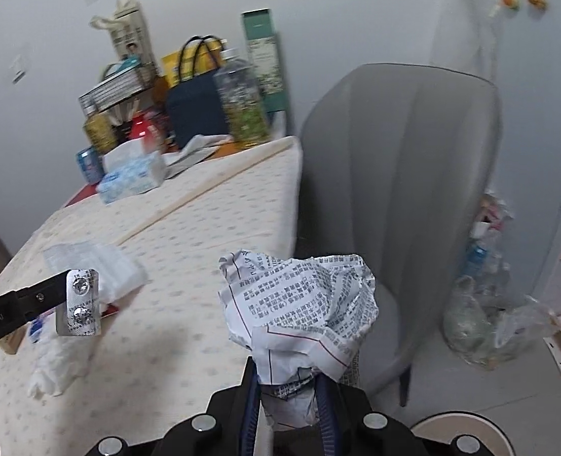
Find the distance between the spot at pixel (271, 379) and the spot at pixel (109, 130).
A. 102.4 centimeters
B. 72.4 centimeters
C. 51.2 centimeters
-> A. 102.4 centimeters
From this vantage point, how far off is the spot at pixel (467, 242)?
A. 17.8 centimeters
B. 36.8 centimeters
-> B. 36.8 centimeters
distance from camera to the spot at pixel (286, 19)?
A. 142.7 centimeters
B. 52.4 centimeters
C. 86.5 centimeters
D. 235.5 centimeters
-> C. 86.5 centimeters
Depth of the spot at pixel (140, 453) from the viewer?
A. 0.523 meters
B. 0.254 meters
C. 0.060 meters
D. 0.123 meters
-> C. 0.060 meters
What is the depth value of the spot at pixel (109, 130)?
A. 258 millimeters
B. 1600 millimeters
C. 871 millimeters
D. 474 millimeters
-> C. 871 millimeters
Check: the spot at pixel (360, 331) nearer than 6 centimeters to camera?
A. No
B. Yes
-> A. No
